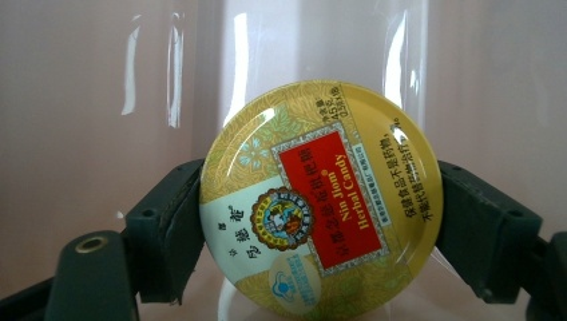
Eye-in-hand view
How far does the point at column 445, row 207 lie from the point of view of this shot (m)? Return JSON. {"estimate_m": 0.083}
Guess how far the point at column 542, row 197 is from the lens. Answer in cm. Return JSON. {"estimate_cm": 18.6}
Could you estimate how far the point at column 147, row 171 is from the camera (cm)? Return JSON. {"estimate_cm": 18.8}
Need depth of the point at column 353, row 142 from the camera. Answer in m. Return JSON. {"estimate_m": 0.078}
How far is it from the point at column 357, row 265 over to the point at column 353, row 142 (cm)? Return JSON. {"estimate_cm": 3.4}
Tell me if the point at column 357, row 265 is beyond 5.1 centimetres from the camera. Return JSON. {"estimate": true}
